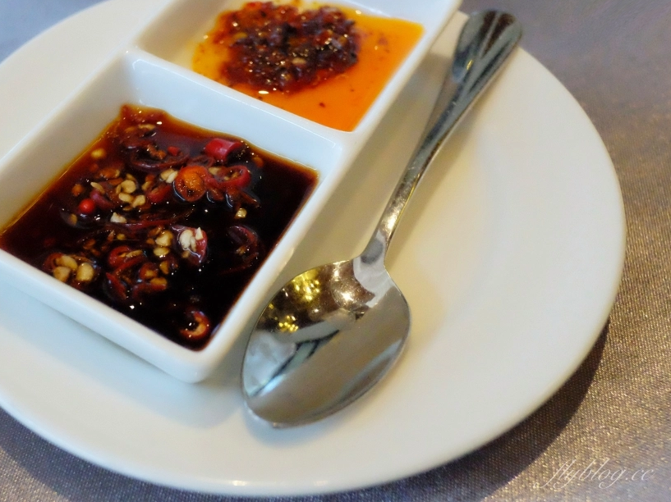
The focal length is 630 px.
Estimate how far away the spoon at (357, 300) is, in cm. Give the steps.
Edge pixels: (520, 23), (250, 409)
True size across the line of sight ≈ 11.7 cm
Size in the image = √((520 - 250)² + (409 - 23)²) = 471 px
Depth = focal length · true size / size in the image = 630 · 11.7 / 471 = 15.6 cm
